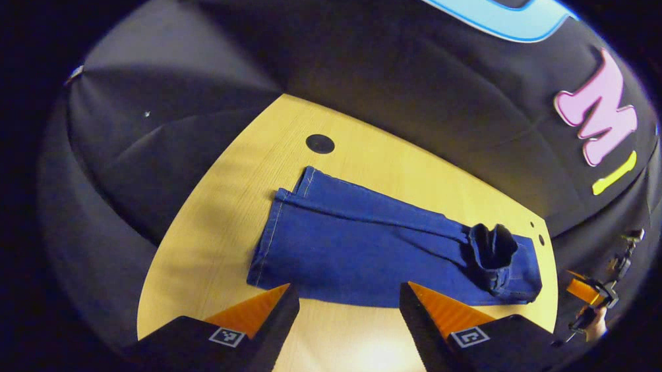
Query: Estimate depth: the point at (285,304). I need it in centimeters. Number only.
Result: 11
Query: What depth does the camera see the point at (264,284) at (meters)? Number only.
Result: 0.20
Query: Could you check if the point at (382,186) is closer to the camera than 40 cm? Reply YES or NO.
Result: YES
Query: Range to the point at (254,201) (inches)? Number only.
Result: 10
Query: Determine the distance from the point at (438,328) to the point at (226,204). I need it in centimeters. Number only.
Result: 25
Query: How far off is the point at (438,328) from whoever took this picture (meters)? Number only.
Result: 0.07
